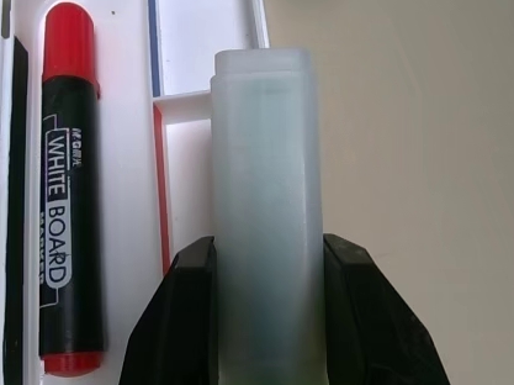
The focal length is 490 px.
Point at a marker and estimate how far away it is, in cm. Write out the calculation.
Pixel: (72, 318)
Edge pixels: (41, 190), (97, 190)
Apparent span = 97 - 41 = 56 px
Actual span ≈ 1.7 cm
Depth = focal length * actual span / apparent span = 490 * 1.7 / 56 = 14.9 cm
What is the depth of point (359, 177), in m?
0.162
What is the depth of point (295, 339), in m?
0.102
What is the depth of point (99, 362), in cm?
14.3
